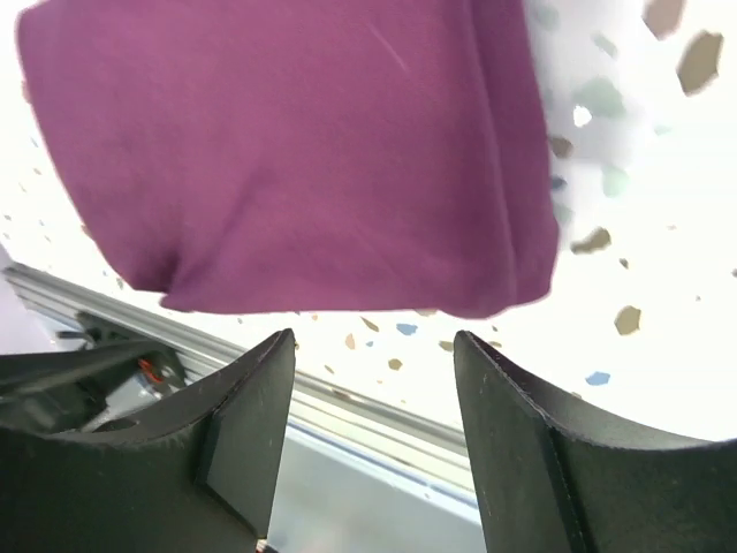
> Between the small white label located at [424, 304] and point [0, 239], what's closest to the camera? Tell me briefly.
I'd need a view that shows the small white label, and this one doesn't.
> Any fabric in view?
Yes
